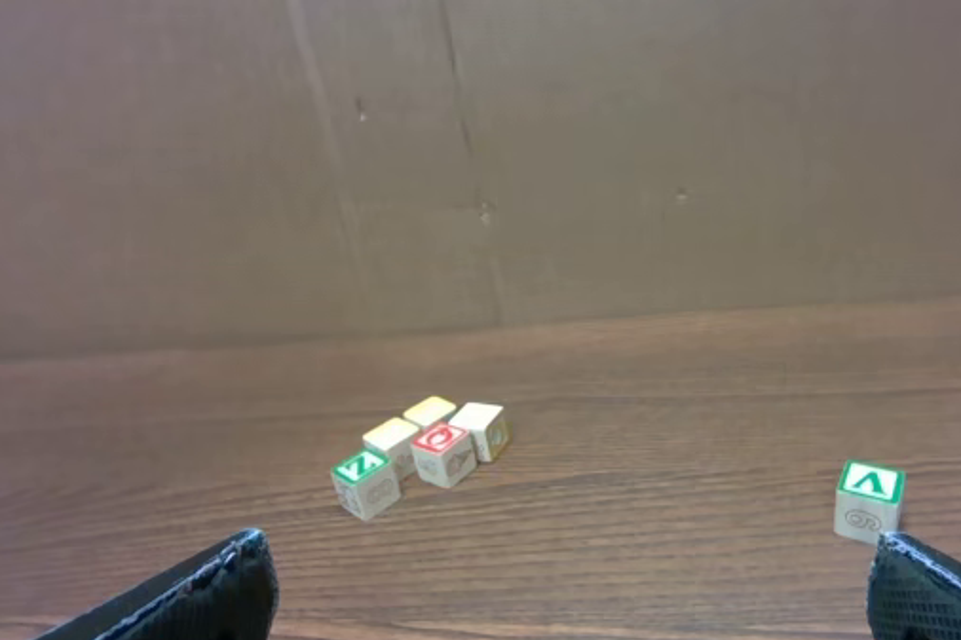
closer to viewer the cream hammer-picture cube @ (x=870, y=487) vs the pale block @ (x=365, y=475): The cream hammer-picture cube.
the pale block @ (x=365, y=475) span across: 39 mm.
